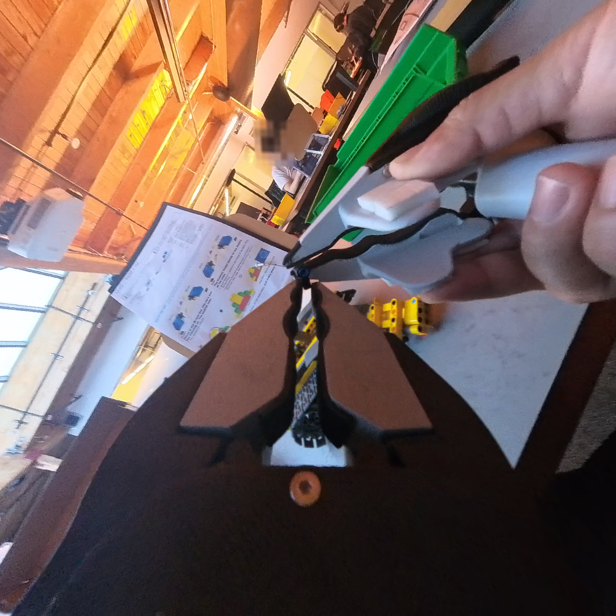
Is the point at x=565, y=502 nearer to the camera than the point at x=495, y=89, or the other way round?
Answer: point at x=495, y=89
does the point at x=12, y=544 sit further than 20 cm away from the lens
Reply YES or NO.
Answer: YES
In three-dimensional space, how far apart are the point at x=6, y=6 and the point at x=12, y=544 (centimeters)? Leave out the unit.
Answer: 392.1
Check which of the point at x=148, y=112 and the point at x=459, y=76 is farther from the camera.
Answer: point at x=148, y=112
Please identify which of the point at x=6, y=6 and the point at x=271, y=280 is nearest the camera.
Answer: point at x=271, y=280
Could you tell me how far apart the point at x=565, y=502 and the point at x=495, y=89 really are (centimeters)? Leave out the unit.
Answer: 19.9
